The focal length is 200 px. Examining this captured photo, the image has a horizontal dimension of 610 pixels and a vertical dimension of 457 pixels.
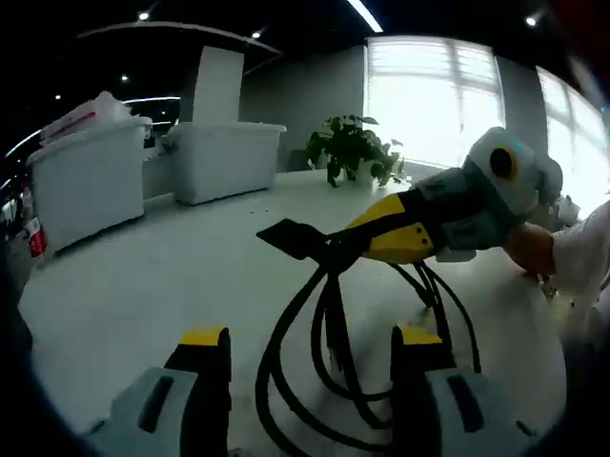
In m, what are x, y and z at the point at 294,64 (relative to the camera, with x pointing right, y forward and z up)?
(-0.287, 2.438, 2.751)

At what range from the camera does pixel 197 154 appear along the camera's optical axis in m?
0.450

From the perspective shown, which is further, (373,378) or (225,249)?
(225,249)

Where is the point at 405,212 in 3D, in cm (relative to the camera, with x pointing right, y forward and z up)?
(6.9, 13.7, 1.4)

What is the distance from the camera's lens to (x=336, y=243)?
131 millimetres

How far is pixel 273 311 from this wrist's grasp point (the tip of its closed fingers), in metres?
0.066

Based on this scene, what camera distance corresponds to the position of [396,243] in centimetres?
12.4

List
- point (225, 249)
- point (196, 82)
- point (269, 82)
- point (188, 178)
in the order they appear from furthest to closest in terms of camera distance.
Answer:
point (269, 82)
point (196, 82)
point (188, 178)
point (225, 249)

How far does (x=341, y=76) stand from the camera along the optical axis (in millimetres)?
2101

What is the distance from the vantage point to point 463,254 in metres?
0.122

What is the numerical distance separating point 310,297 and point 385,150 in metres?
0.765

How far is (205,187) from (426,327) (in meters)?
0.590

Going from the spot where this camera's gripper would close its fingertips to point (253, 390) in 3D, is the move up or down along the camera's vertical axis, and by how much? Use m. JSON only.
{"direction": "down", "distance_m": 0.056}

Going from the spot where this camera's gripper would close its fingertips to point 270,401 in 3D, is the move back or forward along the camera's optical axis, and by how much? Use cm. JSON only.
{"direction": "back", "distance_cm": 3.0}

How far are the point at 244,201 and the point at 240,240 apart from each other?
0.868 ft

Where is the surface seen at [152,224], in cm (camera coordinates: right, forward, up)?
(-38.7, 37.7, 2.0)

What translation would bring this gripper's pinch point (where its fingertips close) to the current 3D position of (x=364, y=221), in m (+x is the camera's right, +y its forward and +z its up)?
(0.040, 0.015, 0.058)

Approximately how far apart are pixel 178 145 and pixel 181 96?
293.0cm

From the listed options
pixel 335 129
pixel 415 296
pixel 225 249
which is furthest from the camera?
pixel 335 129

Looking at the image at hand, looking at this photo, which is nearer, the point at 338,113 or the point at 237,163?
the point at 237,163

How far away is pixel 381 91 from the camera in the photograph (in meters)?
1.894

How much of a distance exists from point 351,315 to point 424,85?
2.544m

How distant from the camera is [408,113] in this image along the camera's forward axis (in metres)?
1.804

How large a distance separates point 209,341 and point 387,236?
0.402ft

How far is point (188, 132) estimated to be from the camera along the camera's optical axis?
1.320 ft

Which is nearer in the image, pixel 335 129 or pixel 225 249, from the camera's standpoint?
pixel 225 249

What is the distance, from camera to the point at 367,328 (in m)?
0.157
